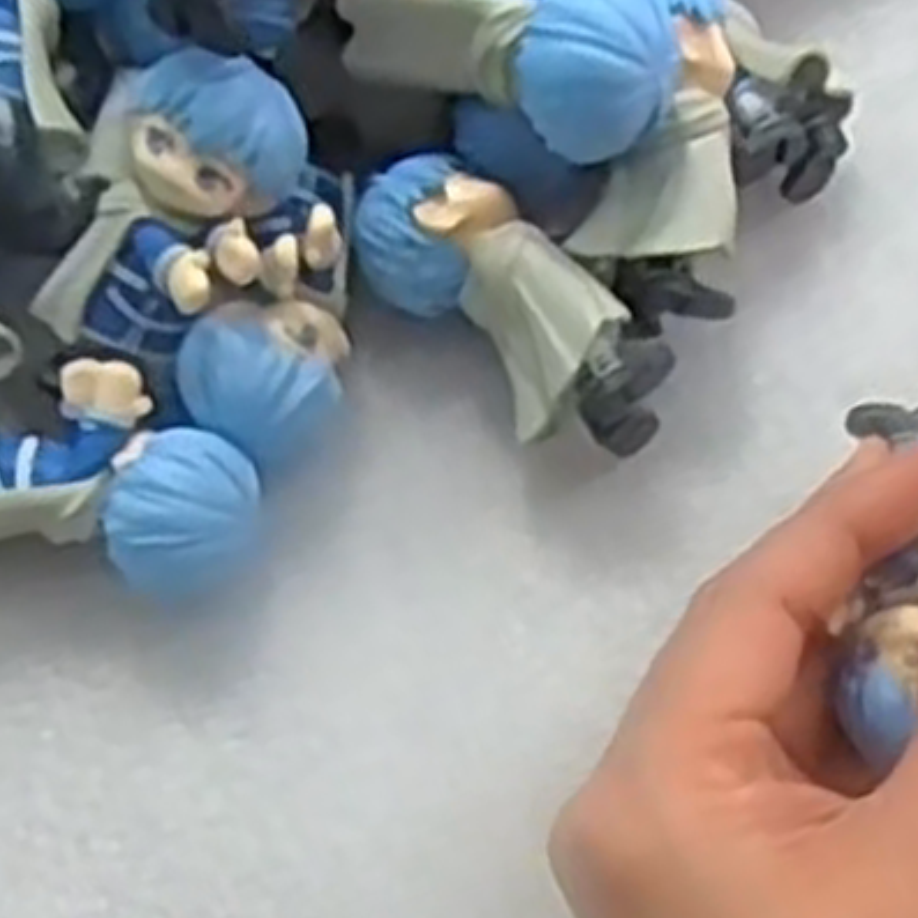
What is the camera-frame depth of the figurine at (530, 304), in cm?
31.2
